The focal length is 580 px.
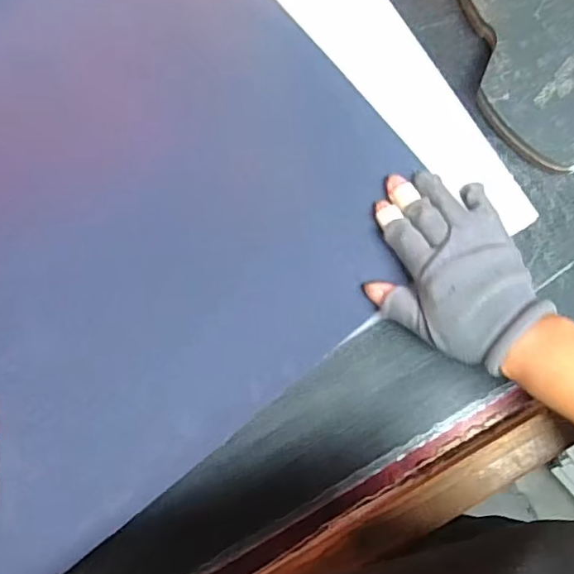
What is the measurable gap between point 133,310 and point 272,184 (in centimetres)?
14.7

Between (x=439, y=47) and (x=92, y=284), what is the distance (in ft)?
1.114

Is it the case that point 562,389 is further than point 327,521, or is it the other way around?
point 327,521

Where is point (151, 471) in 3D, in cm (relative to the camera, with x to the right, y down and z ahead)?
(-10.0, 14.0, 42.7)

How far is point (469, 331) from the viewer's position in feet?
1.250

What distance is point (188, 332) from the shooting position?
45.3 cm

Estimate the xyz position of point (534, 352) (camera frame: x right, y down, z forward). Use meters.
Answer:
(0.158, 0.043, 0.358)

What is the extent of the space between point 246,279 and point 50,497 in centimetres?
22.0

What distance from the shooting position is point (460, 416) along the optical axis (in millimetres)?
434

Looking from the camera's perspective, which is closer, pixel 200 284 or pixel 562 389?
pixel 562 389

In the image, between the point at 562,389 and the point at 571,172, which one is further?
the point at 571,172

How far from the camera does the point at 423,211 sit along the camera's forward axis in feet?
1.358

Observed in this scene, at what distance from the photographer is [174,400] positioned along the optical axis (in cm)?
43.8

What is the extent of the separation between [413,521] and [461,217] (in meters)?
0.218

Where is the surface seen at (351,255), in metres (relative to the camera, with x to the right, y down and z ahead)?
(0.050, -0.021, 0.439)

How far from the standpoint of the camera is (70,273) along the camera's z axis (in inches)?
18.60

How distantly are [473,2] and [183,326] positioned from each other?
34.1cm

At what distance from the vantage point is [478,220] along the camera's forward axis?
1.332 feet

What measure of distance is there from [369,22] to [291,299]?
0.735ft

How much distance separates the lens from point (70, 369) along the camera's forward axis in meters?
0.450

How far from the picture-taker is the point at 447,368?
1.452 ft
